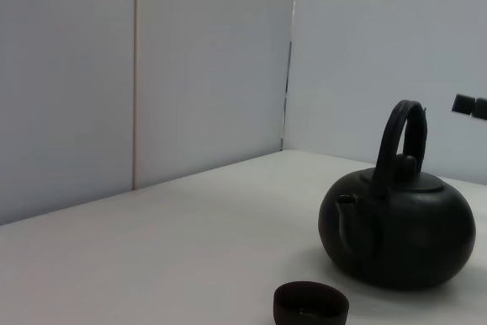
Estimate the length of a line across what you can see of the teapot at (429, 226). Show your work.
True size ≈ 11.6 cm
Endpoints: (360, 170), (468, 257)
Size in pixels = sqrt((468 - 360)^2 + (257 - 170)^2) = 139 px
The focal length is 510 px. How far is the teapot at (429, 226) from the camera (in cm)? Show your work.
Depth = focal length * true size / size in pixels = 510 * 11.6 / 139 = 42.6 cm
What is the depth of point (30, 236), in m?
0.496
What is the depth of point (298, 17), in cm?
95.3
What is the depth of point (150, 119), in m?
0.673
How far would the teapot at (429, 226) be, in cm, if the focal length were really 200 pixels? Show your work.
Depth = focal length * true size / size in pixels = 200 * 11.6 / 139 = 16.7 cm
